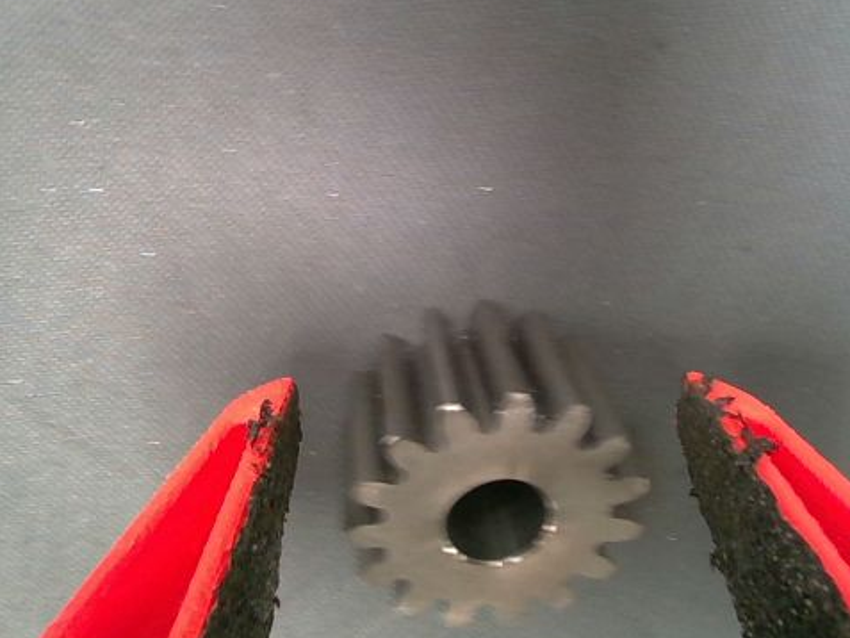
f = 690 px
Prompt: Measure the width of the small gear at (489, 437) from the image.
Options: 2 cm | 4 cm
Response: 4 cm

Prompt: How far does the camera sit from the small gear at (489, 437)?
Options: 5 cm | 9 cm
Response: 9 cm

